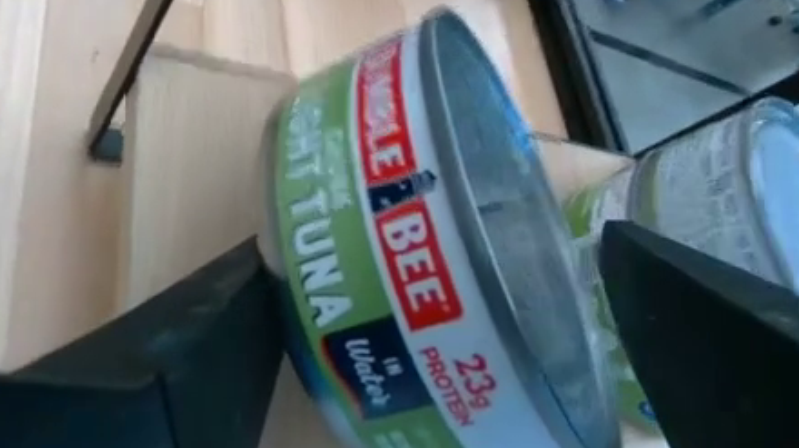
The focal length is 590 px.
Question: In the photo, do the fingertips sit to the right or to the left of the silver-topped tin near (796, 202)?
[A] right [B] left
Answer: B

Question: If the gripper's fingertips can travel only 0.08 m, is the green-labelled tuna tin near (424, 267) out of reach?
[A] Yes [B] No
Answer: B

